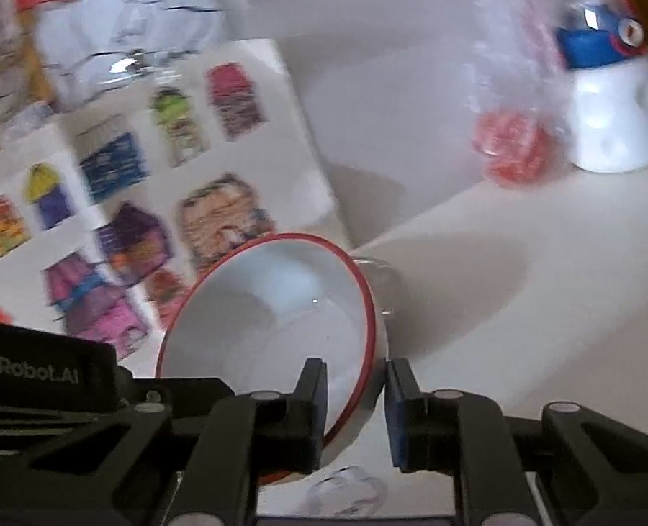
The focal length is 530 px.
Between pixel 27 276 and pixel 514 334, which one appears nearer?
pixel 514 334

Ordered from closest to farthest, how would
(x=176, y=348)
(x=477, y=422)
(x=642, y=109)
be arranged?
(x=477, y=422)
(x=176, y=348)
(x=642, y=109)

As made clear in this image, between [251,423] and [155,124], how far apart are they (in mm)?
387

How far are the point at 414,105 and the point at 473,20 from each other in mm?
109

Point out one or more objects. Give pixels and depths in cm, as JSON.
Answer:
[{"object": "white bottle", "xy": [618, 104], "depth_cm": 38.4}, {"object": "white bowl", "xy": [276, 320], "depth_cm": 19.4}]

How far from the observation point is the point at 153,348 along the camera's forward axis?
0.482 m

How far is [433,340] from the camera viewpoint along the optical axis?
0.355 metres

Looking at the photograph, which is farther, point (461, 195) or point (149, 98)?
point (461, 195)

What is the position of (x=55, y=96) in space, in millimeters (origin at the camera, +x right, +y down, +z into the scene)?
(-224, -136, 387)

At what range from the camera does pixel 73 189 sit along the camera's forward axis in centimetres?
41.7

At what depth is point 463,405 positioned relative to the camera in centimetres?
9.5

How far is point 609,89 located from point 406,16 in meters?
0.196

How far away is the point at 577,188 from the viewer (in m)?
0.434

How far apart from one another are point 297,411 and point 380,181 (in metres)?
0.416

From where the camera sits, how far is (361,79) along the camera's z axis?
46.3 cm

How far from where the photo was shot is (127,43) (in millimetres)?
391

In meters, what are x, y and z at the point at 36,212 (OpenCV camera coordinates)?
(-0.250, -0.041, 0.413)

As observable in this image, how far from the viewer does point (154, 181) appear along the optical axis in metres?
0.439
